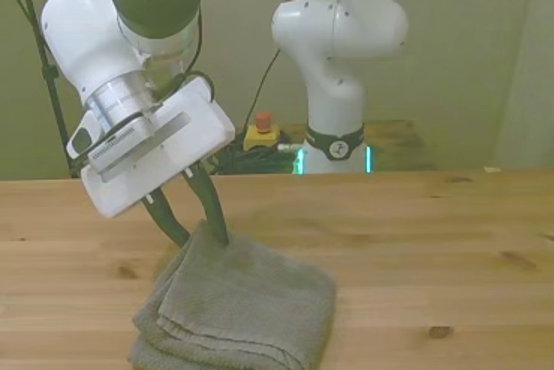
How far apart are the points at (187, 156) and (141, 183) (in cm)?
7.0
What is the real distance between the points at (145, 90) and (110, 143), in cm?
7.7
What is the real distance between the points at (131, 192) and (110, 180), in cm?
3.1
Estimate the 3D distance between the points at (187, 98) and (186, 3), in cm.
10.0
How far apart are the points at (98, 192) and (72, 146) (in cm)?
6.3
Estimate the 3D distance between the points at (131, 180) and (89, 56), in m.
0.148
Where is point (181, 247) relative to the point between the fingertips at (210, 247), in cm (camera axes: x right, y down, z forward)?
-3.4, 0.0, 0.0
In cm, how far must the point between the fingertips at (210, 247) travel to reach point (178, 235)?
4.0
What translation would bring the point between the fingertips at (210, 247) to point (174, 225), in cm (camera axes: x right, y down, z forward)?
-4.3, -2.7, 0.2
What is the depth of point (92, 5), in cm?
67.5
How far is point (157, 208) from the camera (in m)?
0.709
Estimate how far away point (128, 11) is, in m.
0.609
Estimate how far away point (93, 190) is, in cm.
72.2
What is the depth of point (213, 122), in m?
0.656
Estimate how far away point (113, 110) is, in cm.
66.4
